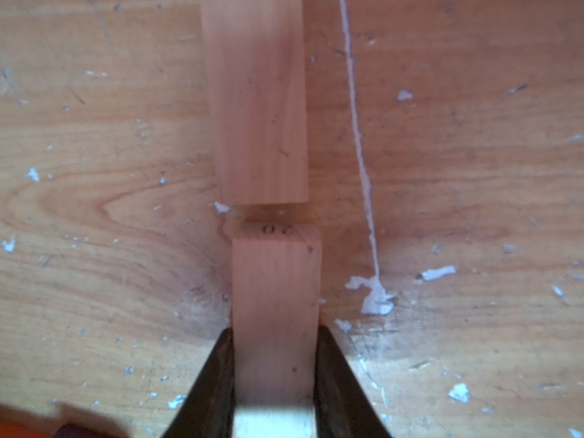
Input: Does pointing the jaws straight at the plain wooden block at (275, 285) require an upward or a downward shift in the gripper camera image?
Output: up
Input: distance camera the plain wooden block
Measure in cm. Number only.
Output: 8.0
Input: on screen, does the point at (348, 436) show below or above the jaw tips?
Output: below
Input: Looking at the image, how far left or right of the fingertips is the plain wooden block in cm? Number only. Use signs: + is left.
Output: 0.1
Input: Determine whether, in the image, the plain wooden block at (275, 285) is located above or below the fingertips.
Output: above
